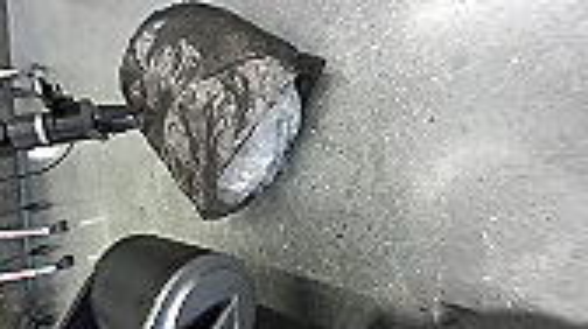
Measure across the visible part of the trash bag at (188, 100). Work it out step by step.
Actual size ≈ 32.3 cm
Edge pixels: (121, 67), (287, 149)
Size in the image = √((287 - 121)² + (149 - 67)²) = 185 px
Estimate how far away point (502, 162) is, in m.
0.378
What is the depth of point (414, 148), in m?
0.442
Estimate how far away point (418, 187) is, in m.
0.442
